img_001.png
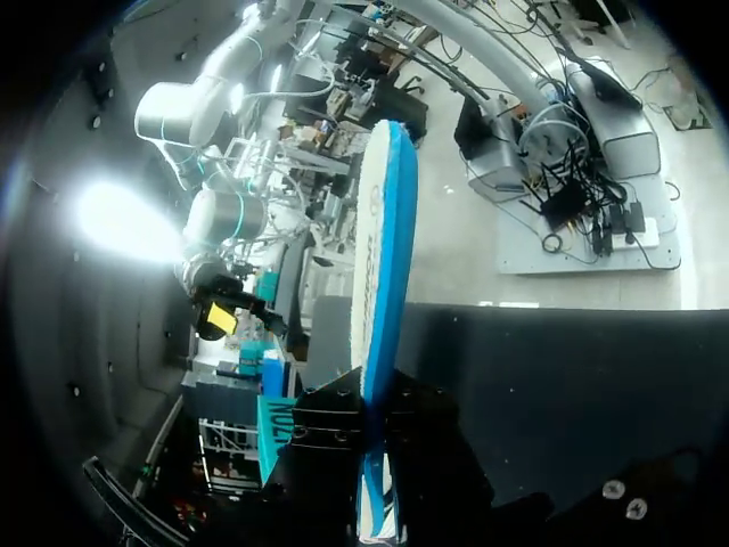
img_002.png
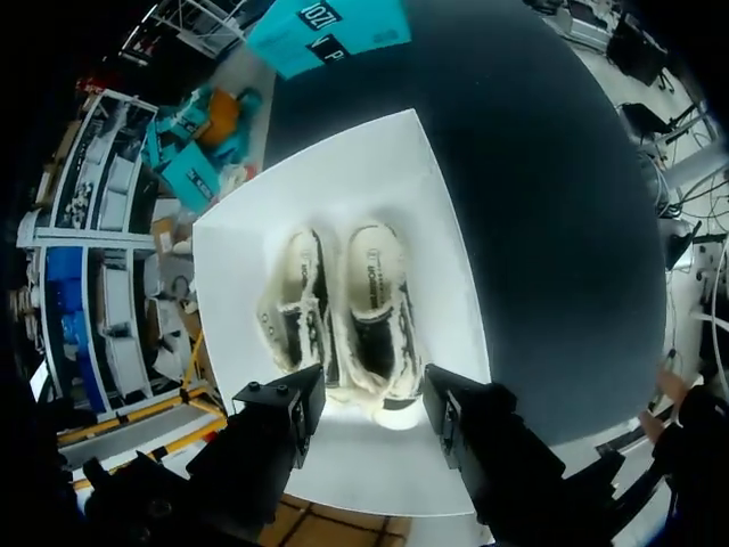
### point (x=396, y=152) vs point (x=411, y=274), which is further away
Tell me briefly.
Point (x=411, y=274).

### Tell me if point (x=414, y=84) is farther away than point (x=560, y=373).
yes

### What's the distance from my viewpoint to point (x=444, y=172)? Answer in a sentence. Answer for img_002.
I'd say 285 mm.

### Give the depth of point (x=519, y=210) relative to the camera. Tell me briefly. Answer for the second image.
255 mm.

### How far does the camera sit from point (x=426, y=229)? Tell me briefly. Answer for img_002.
292 mm or so.

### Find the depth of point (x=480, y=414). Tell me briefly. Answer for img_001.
Depth: 184 mm.

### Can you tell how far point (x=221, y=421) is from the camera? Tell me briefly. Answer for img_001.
Somewhere near 1363 mm.

